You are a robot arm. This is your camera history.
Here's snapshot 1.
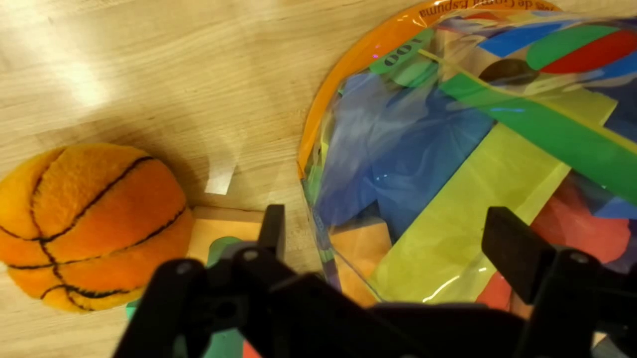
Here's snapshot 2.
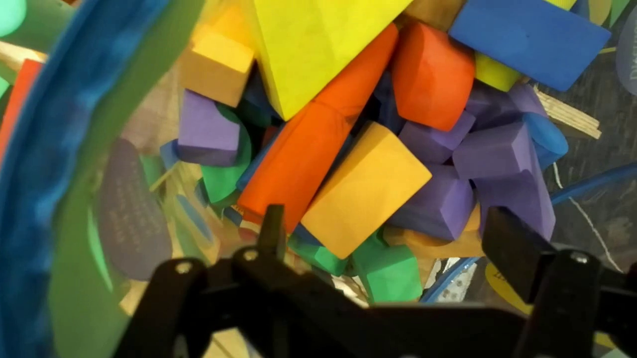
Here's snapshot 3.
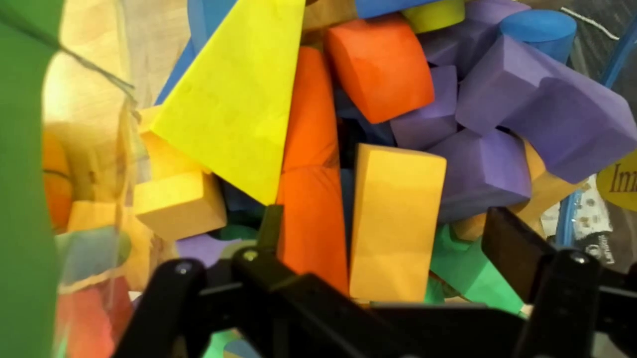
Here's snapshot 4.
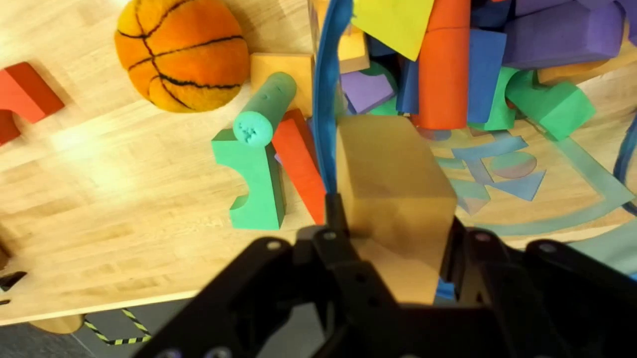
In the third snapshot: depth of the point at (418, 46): 18.7 centimetres
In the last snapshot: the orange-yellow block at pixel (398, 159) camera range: 15.2 centimetres
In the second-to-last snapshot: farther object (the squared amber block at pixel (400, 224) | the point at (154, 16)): the point at (154, 16)
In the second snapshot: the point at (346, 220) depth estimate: 21.6 centimetres
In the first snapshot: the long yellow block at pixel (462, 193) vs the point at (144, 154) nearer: the long yellow block at pixel (462, 193)
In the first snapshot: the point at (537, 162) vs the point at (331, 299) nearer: the point at (331, 299)
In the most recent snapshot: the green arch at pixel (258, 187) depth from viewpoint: 51.0 centimetres
